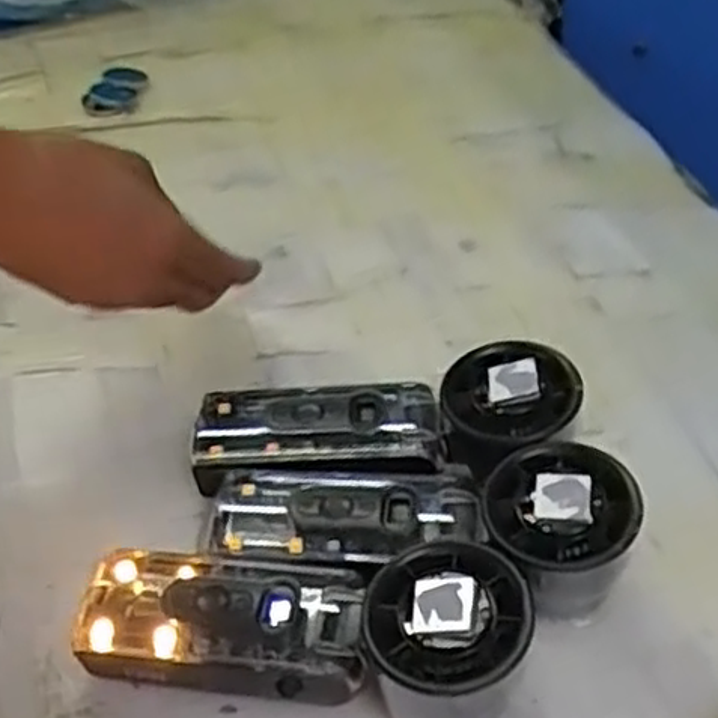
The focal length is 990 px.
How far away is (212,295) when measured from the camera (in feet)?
1.53

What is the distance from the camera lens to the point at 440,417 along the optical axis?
42.5 cm

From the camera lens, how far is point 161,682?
37.1 cm

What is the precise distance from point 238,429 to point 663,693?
20.5 cm

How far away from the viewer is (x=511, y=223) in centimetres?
60.4

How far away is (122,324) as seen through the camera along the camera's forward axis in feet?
1.68

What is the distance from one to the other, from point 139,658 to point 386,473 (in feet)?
0.39

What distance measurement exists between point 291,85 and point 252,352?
285mm

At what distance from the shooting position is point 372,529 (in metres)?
0.39

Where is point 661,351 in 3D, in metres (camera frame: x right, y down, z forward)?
(0.155, -0.004, 0.505)

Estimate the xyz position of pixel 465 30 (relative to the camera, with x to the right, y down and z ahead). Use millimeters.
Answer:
(84, -259, 771)

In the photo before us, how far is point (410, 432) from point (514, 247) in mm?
185

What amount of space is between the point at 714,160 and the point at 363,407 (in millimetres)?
661

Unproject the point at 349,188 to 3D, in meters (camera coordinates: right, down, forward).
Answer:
(-0.006, -0.108, 0.623)

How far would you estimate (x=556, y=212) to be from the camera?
0.59 metres

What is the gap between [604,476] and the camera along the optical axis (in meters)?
0.38

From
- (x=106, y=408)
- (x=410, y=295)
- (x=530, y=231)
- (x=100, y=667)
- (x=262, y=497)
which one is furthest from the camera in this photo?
(x=530, y=231)

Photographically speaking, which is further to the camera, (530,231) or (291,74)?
(291,74)

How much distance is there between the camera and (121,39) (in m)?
0.75

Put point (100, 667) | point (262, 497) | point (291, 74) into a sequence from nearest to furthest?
1. point (100, 667)
2. point (262, 497)
3. point (291, 74)

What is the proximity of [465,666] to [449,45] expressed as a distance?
21.88 inches

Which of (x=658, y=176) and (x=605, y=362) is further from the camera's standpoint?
(x=658, y=176)
